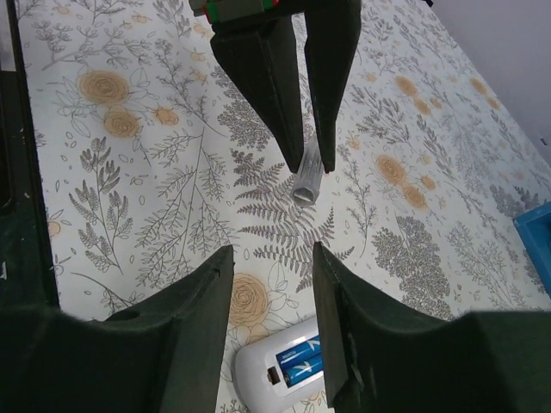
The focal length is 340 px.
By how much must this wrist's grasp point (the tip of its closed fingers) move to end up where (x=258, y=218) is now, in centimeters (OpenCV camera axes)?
(-1.3, -1.2, 13.9)

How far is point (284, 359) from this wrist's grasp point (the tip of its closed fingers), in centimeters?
10.7

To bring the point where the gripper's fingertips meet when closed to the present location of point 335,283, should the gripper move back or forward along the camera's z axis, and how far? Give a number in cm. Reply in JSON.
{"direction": "back", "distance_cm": 5.0}

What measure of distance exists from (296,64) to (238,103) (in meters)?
0.170

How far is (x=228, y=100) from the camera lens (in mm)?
340

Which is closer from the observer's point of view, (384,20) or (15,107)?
(15,107)

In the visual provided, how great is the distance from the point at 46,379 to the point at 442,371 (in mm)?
43

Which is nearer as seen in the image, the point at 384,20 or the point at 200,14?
the point at 200,14

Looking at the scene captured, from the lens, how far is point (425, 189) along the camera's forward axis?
0.397 meters

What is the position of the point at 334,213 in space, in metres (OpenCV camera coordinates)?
(0.056, 0.003, 0.324)

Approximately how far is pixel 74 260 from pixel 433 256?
0.323 m

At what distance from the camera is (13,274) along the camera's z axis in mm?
204

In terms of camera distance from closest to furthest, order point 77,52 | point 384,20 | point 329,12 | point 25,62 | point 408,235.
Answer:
1. point 329,12
2. point 25,62
3. point 77,52
4. point 408,235
5. point 384,20

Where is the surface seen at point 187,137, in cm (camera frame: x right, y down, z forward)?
(-7.8, -6.5, 29.9)

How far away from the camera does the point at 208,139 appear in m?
0.307

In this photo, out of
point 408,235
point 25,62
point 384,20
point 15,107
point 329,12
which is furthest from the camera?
point 384,20

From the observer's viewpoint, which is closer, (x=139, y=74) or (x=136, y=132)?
(x=136, y=132)

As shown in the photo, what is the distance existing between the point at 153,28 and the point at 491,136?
50.4 cm

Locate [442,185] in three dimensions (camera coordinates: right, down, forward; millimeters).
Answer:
(206, -31, 415)

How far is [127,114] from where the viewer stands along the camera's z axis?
11.26 inches

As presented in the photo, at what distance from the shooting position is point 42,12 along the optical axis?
0.302 m

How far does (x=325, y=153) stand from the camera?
176mm

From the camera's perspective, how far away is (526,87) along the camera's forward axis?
58.7 centimetres

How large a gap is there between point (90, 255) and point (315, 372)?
0.169 m

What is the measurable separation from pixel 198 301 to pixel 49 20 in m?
0.343

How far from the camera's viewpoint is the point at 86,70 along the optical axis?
11.43 inches

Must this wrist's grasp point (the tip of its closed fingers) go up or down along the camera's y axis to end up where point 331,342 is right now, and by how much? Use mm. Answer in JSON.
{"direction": "down", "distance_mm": 17}
